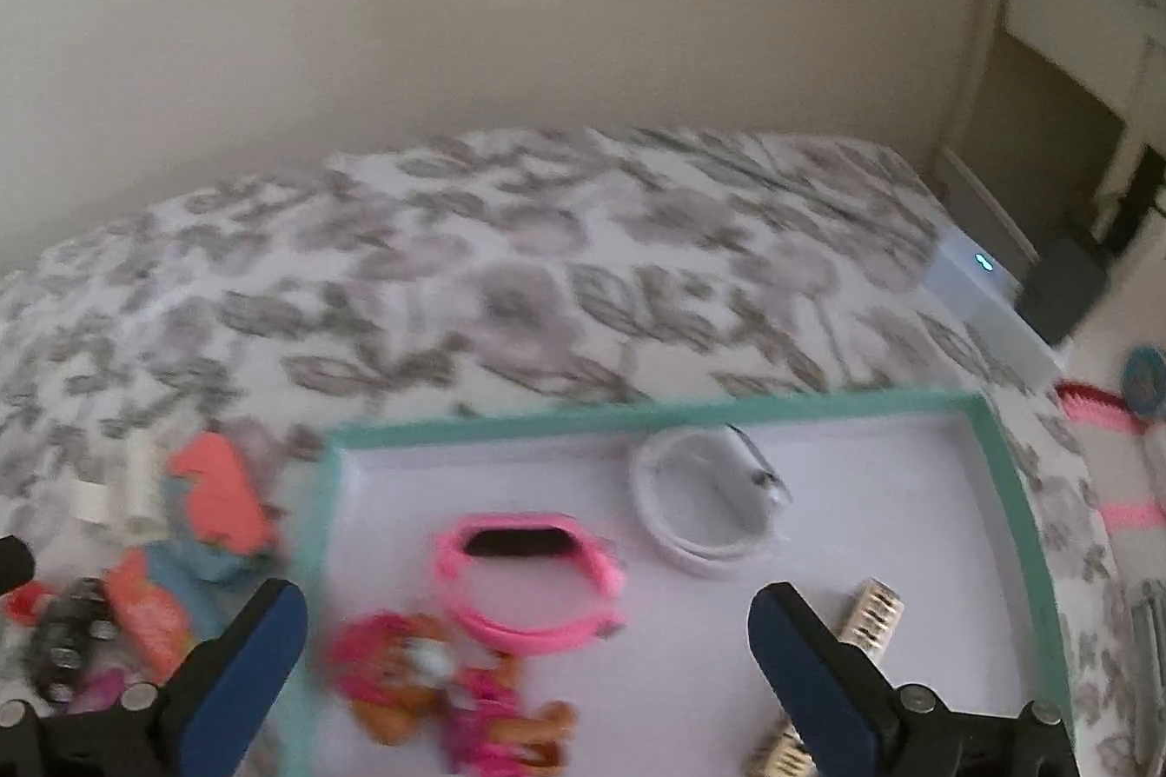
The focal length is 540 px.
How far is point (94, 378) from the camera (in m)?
0.281
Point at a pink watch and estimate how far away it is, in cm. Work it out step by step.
Location: (486, 534)
Endpoints: (436, 586), (623, 582)
Size in the image = sqrt((623 - 436)**2 + (586 - 582)**2) = 187 px
Physical size ~ 6.2 cm
Depth = focal length * physical size / size in the image = 540 * 6.2 / 187 = 17.9 cm
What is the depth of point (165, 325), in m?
0.296
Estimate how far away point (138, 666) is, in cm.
18.0
